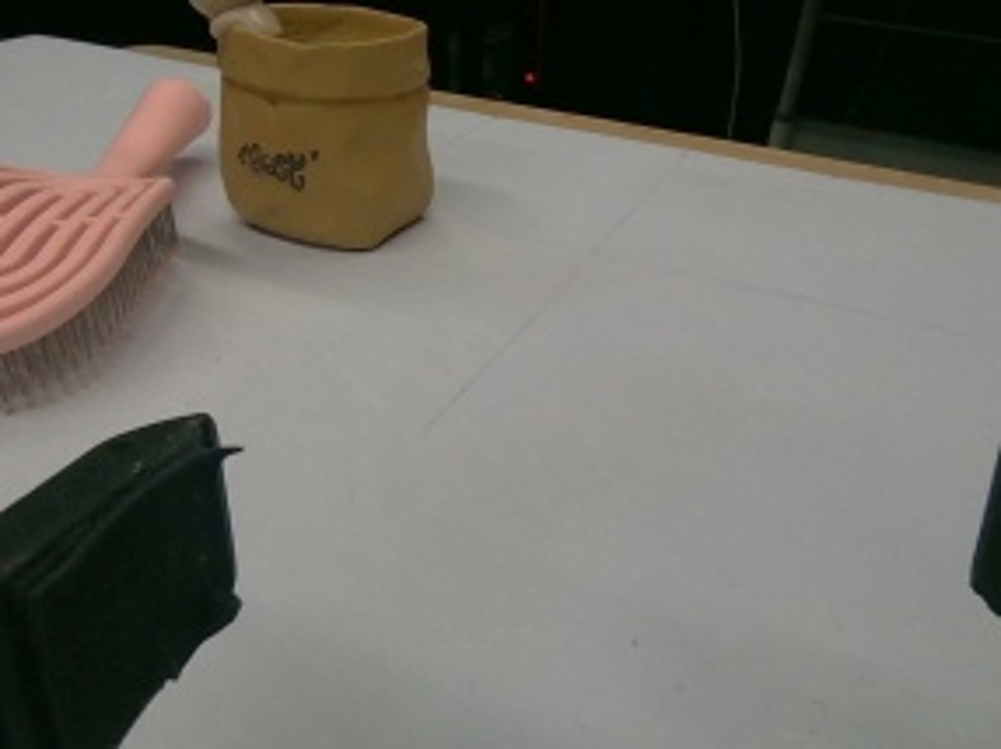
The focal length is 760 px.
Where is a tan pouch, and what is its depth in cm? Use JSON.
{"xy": [323, 85], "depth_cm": 26.2}
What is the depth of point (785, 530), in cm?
18.8
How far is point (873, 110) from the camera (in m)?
1.512
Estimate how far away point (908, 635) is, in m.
0.164
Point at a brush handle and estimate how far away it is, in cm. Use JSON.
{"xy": [166, 124], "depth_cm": 32.8}
